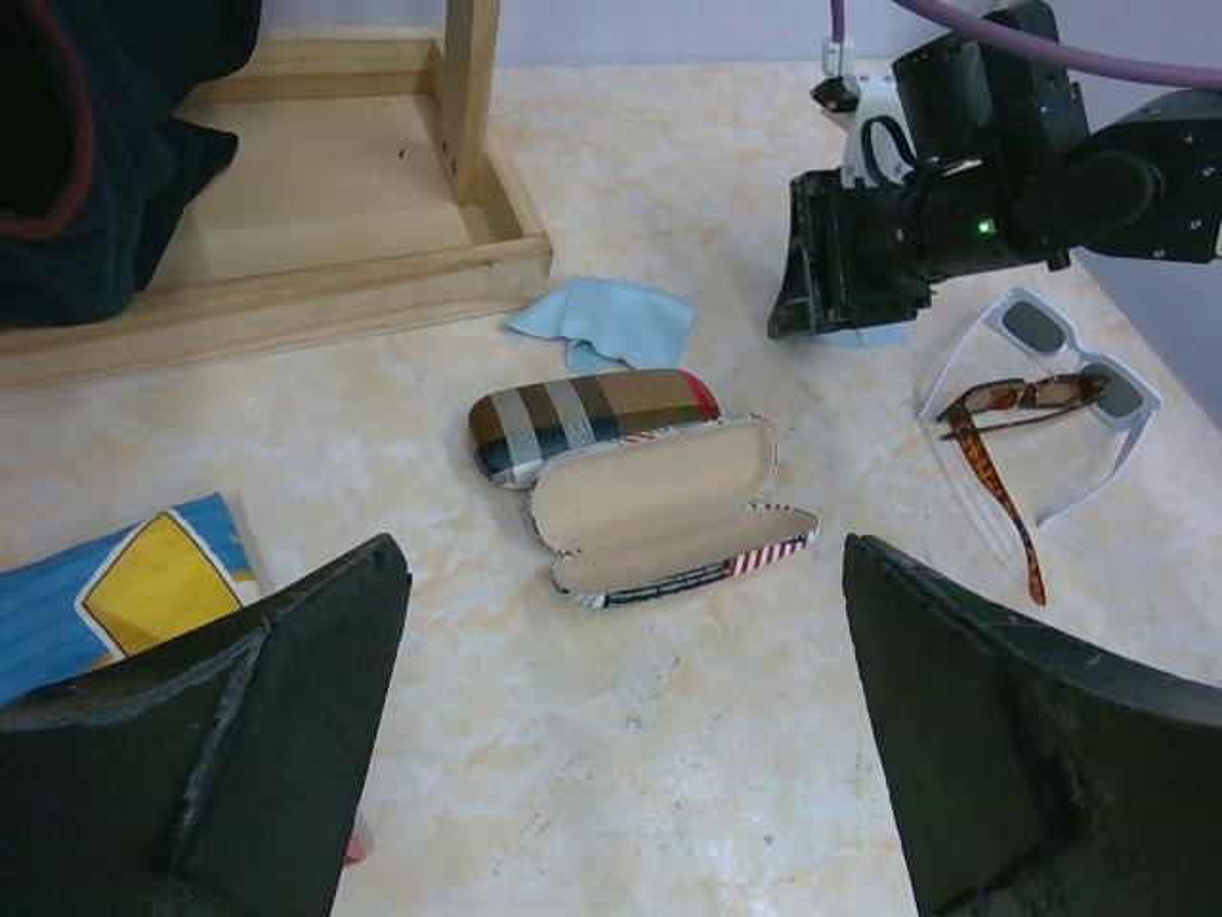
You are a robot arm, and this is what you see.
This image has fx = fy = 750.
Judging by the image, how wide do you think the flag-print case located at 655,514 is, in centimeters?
Something like 9.4 cm.
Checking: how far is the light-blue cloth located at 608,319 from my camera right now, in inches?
20.3 in.
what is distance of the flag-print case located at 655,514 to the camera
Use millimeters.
Somewhere near 455 mm.
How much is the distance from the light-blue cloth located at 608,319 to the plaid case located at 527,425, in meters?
roughly 0.125 m
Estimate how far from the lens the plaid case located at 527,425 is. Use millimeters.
Looks like 426 mm.
